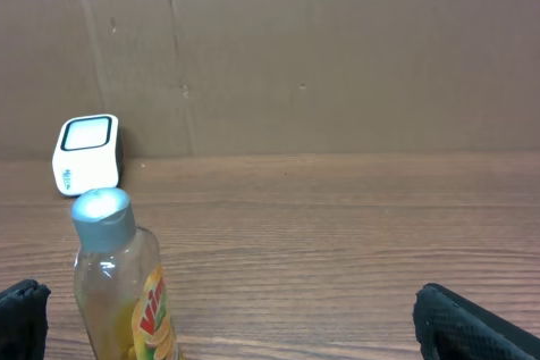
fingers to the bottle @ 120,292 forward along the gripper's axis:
3.3 inches
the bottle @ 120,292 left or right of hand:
left
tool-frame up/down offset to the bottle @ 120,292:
down 3.0 inches
